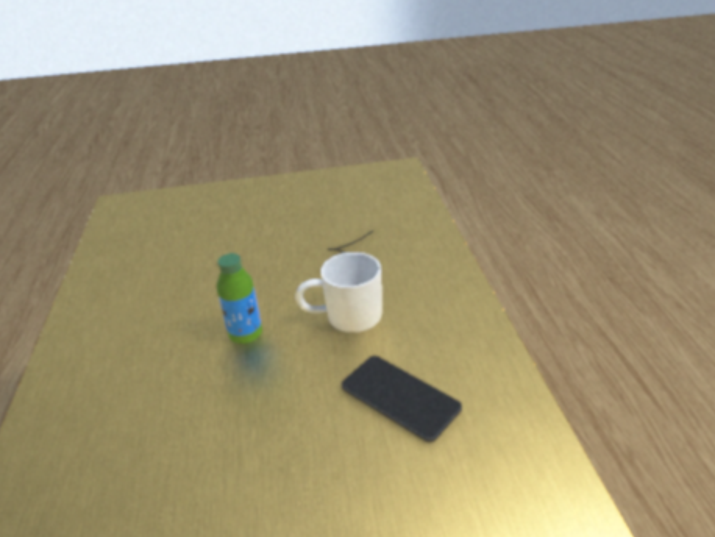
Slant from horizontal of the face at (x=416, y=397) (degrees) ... 0
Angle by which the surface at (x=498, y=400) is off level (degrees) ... 0
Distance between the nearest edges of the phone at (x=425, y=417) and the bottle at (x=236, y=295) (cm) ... 15.6
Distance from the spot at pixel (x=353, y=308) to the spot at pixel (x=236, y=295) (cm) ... 15.7
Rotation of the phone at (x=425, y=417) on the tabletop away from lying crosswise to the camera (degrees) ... 42
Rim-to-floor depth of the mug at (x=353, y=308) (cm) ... 7.7
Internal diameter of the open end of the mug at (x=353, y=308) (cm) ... 7.9
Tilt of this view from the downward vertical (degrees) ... 54
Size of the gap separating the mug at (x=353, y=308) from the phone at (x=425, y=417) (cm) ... 5.8
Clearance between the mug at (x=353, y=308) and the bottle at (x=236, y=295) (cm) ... 5.4
